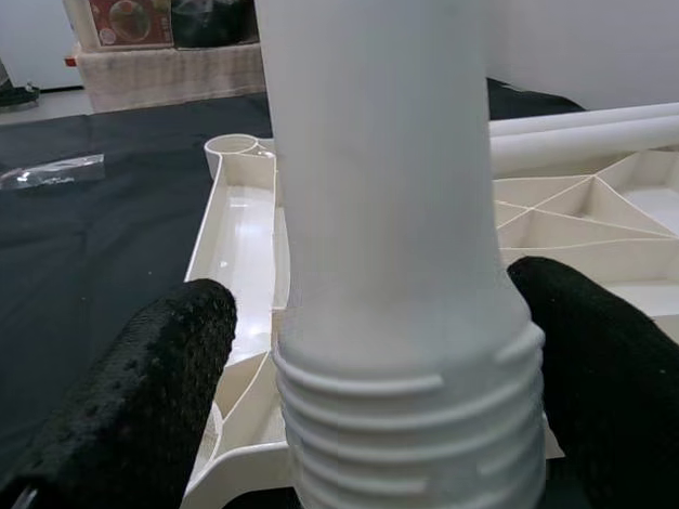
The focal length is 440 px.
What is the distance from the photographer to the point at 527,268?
0.088 metres

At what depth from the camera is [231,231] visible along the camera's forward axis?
34.1 centimetres

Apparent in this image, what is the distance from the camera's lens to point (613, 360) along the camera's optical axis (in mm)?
64

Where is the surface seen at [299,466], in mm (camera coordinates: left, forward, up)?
(6, 72, -34)

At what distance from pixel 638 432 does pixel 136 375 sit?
0.069 m

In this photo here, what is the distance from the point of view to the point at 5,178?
18.78 inches

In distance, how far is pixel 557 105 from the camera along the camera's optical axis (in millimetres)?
646

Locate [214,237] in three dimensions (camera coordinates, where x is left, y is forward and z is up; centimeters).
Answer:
(9.1, 32.8, 1.2)

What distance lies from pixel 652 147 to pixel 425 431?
44.5cm

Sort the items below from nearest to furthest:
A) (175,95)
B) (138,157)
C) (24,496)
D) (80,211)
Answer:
1. (24,496)
2. (80,211)
3. (138,157)
4. (175,95)

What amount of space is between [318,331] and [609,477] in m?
0.048

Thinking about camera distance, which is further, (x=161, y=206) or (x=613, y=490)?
(x=161, y=206)

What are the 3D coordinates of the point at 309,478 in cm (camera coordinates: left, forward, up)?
(0.5, 7.0, -3.5)

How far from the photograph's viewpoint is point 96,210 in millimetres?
414

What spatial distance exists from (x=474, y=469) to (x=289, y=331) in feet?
0.110

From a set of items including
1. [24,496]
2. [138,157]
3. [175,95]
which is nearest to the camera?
[24,496]

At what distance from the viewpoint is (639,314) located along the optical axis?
0.224 ft

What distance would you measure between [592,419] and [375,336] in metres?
0.037

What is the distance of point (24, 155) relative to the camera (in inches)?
20.91

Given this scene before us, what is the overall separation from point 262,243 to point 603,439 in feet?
0.913

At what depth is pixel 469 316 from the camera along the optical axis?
6.3 cm

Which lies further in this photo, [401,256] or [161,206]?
[161,206]

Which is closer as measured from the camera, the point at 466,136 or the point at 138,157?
the point at 466,136
